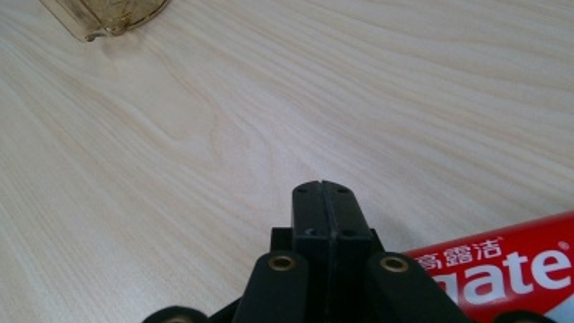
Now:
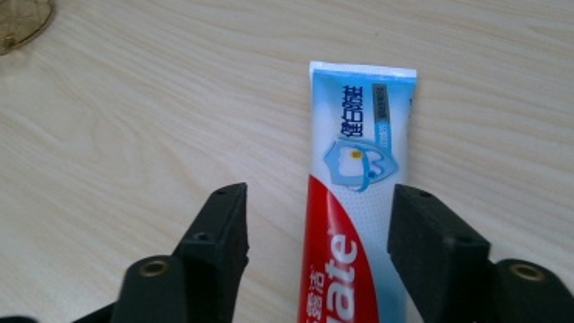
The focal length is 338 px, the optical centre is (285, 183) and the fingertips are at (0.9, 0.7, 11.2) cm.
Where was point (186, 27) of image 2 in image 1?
[325, 19]
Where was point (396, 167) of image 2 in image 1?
out of view
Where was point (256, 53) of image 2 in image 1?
[417, 57]
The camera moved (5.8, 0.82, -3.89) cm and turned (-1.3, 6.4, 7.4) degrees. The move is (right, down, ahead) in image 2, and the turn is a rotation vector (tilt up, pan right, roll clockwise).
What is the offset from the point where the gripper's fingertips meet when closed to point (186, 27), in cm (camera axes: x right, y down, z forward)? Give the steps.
Same point in image 1: (325, 19)
Lens distortion: small
Corrected for the turn = (325, 19) rotated by (1.3, -6.4, -7.4) degrees = (265, 9)
Parallax in x = 265 - 186 = 79 px
Pixels from centre = 265 - 285 = -20 px
Depth = (focal length * move right - pixels from centre * move ahead) / parallax = (338 * 5.8 - (-20) * (-3.89)) / 79 = (1960.4 - 77.8) / 79 = 1882.6 / 79 = 23.8 cm
Right of the camera ≈ -7.0 cm
Down from the camera ≈ -11.2 cm
Offset = (right, down, depth) - fingertips = (-7.0, -11.2, 23.8) - (0.9, 0.7, 11.2) = (-7.9, -11.9, 12.6) cm
Between the fingers? no
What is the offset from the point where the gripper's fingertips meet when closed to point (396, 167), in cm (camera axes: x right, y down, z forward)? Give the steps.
Same point in image 1: out of view, so can't triangulate
Depth by eye ≈ 14.4 cm
Right of the camera = (x - centre x) * depth / focal length = (396 - 285) * 14.4 / 338 = 4.7 cm
Down from the camera = (y - centre y) * depth / focal length = (167 - 183) * 14.4 / 338 = -0.7 cm
Offset = (right, down, depth) - fingertips = (4.7, -0.7, 14.4) - (0.9, 0.7, 11.2) = (3.8, -1.4, 3.2) cm
Between the fingers? no
